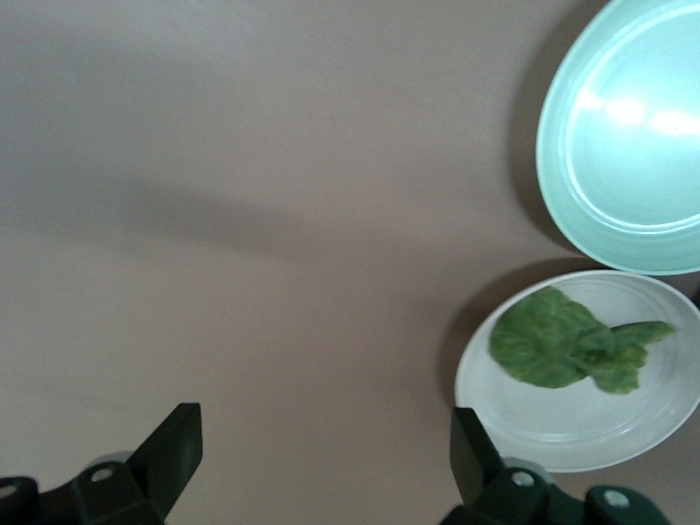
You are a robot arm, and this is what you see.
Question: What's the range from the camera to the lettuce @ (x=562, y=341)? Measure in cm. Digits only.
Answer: 33.1

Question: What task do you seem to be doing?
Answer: Moving a leaf onto or off a plate

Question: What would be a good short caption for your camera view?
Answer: Gripper near two plates and a leafy green

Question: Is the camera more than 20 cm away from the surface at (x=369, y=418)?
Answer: yes

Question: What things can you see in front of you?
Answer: A pale turquoise plate, a white plate holding a green leaf, and your two black gripper fingers over a plain surface.

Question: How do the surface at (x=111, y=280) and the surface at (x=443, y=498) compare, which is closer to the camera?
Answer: surface at (x=111, y=280)

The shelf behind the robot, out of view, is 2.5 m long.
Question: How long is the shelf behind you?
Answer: 2.5 m

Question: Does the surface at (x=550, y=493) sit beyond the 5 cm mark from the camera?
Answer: yes

